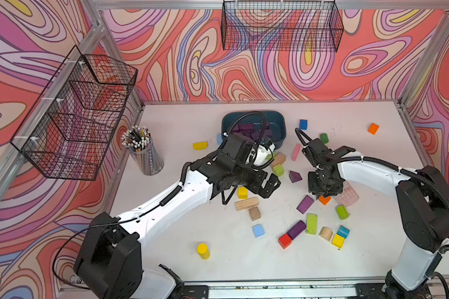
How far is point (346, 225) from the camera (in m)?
0.882
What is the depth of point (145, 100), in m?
1.256
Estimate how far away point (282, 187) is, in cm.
97.2
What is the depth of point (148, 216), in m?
0.463
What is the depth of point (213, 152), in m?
0.649
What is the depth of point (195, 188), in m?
0.543
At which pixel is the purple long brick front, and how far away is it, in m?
(300, 226), 0.861 m
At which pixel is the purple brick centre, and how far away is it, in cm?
(307, 202), 92.6 cm
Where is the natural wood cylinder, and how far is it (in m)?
(326, 232), 0.861 m
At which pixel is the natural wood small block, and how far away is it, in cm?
(255, 213), 88.4 cm
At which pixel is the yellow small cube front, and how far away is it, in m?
(338, 241), 0.846 m
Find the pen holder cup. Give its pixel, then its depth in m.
(138, 141), 0.867 m
